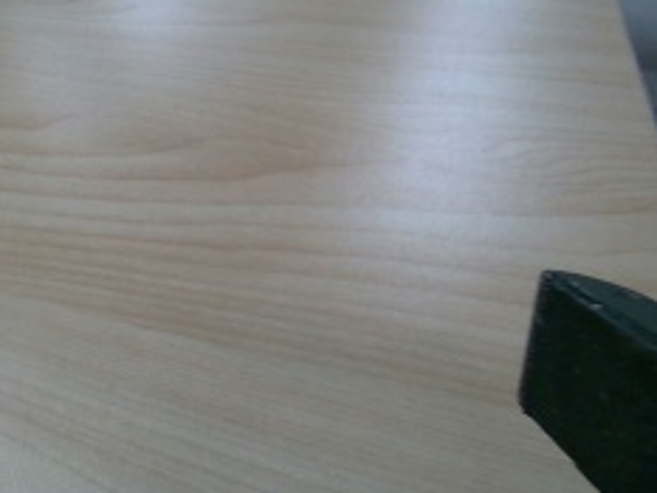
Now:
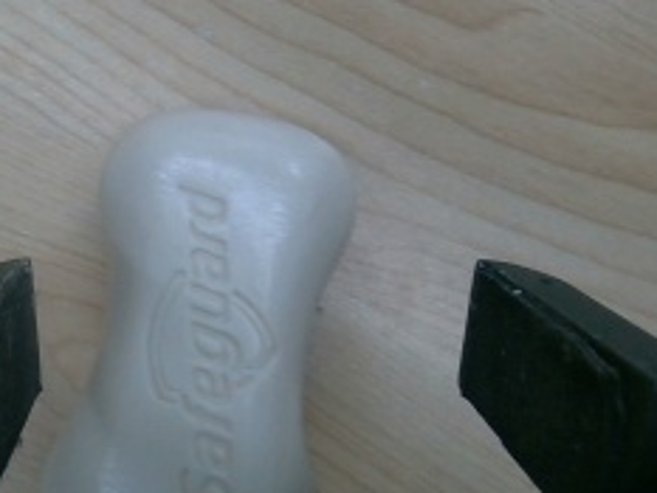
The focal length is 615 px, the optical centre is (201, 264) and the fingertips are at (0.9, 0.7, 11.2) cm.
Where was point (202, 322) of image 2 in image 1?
out of view
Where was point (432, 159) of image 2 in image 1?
out of view
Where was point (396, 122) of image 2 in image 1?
out of view
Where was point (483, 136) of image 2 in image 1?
[37, 174]
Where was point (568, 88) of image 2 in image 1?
[98, 143]
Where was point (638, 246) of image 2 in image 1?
[152, 207]
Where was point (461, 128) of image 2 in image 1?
[21, 172]
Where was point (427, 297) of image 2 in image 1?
out of view
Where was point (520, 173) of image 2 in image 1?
[63, 186]
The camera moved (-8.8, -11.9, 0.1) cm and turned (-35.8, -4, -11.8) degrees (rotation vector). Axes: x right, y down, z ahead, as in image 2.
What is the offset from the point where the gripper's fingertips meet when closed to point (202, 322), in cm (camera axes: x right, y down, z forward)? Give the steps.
Match in image 1: out of view, so can't triangulate
Depth ≈ 10.7 cm
Right of the camera = (x - centre x) × depth / focal length = (202 - 201) × 10.7 / 615 = 0.0 cm
Down from the camera = (y - centre y) × depth / focal length = (322 - 264) × 10.7 / 615 = 1.0 cm
Offset = (right, down, depth) - fingertips = (0.0, 1.0, 10.7) - (0.9, 0.7, 11.2) = (-0.9, 0.3, -0.5) cm
Between the fingers? yes
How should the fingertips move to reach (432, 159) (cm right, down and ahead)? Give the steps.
Match in image 1: out of view, so can't triangulate
Depth ≈ 14.3 cm
Right of the camera = (x - centre x) × depth / focal length = (432 - 201) × 14.3 / 615 = 5.4 cm
Down from the camera = (y - centre y) × depth / focal length = (159 - 264) × 14.3 / 615 = -2.4 cm
Offset = (right, down, depth) - fingertips = (5.4, -2.4, 14.3) - (0.9, 0.7, 11.2) = (4.5, -3.1, 3.1) cm
Between the fingers? no
